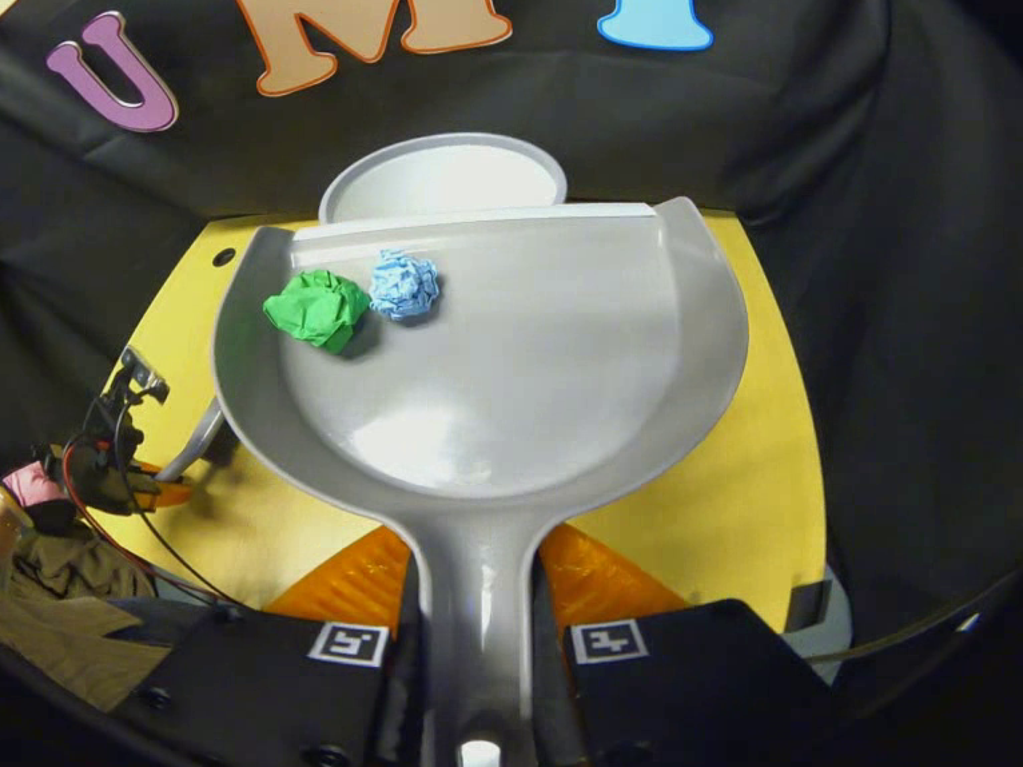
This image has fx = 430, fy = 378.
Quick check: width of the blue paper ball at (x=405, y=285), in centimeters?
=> 3.1 cm
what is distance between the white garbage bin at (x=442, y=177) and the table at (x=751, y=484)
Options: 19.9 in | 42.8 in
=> 19.9 in
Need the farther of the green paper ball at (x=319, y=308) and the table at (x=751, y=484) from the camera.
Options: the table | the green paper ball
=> the table
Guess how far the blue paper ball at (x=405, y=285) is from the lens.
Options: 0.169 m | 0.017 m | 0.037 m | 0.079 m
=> 0.169 m
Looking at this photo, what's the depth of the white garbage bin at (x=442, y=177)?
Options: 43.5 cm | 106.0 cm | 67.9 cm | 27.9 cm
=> 43.5 cm
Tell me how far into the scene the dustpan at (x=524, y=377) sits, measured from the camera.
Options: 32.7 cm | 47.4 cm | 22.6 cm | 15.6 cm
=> 15.6 cm
